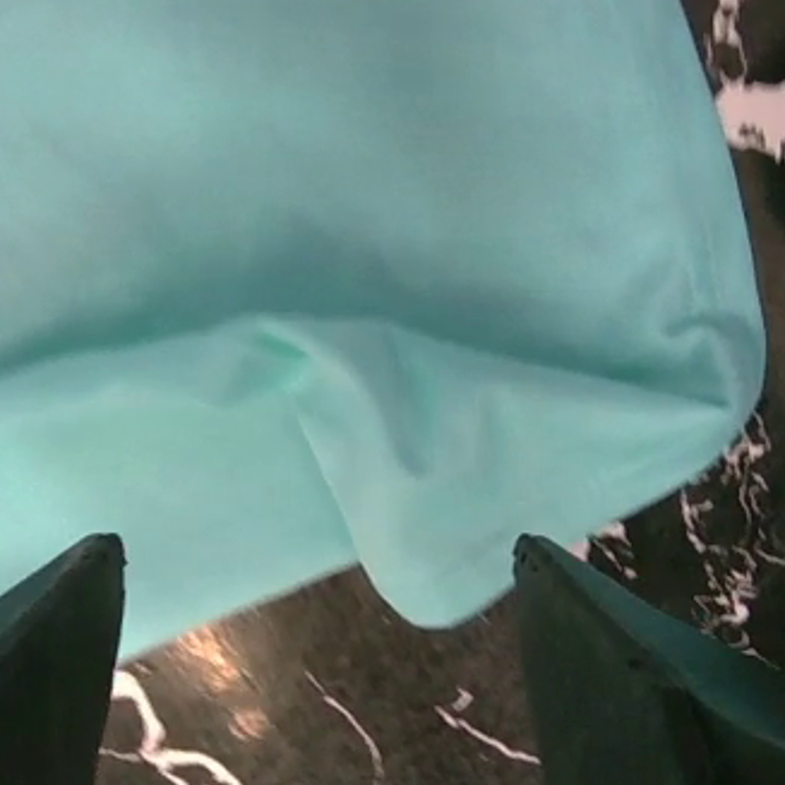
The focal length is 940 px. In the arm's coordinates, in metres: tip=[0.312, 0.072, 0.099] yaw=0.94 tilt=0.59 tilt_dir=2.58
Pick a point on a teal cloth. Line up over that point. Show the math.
Teal cloth: pixel (258, 212)
Spot straight below the gripper: (333, 417)
Error right in the picture ~ -0.018 m
Error up in the picture ~ 0.050 m
Picture right, in the arm's axes = (cos(yaw), sin(yaw)) = (cos(0.94), sin(0.94)) = (0.590, 0.808)
Picture up, in the arm's axes = (-sin(yaw), cos(yaw)) = (-0.808, 0.590)
Move = error right * picture right + error up * picture up = -0.018 * (0.590, 0.808) + 0.050 * (-0.808, 0.590) = (-0.051, 0.015) m
Goal = tip + move = (0.312, 0.072) + (-0.051, 0.015) = (0.261, 0.087) m
Length of the move = sqrt((-0.051)**2 + 0.015**2) = 0.053 m
Lined up already (within 0.02 m)? 0.053 >= 0.02, so no
